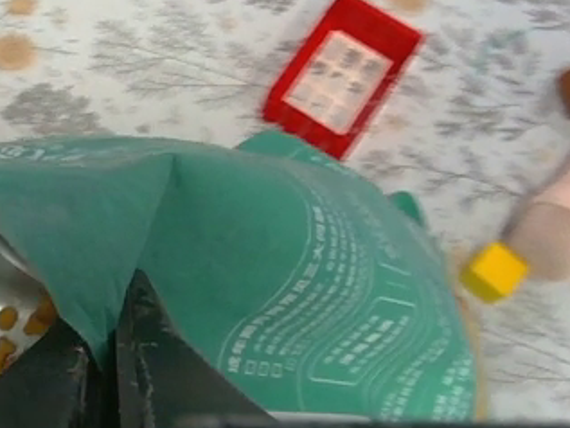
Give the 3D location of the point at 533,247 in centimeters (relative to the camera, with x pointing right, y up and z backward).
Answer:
(14.4, -1.9, -50.7)

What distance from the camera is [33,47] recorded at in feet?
1.67

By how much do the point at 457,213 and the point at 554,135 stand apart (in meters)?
0.09

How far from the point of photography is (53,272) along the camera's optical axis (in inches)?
4.39

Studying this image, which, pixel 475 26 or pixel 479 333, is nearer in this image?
pixel 479 333

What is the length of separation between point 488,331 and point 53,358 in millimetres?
445

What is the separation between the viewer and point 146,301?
4.84 inches

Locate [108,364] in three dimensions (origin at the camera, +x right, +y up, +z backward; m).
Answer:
(-0.023, -0.020, -0.100)

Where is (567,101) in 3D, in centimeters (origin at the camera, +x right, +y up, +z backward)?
(18.4, 7.6, -56.8)

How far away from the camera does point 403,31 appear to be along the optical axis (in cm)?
53.1

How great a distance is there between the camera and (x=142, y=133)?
1.656 feet

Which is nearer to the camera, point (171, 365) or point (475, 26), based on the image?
point (171, 365)

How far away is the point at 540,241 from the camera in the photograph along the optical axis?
50.4 cm

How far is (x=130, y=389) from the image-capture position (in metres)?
0.09

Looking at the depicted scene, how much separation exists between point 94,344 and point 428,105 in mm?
477

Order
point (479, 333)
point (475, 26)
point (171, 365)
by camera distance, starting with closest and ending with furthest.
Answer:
point (171, 365) < point (479, 333) < point (475, 26)

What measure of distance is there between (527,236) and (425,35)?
16.1cm

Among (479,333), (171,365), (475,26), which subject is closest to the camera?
(171,365)

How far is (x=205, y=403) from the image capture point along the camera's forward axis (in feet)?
0.28

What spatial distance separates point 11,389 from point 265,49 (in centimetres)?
47.9

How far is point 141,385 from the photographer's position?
3.46 inches

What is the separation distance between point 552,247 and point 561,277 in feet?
0.07
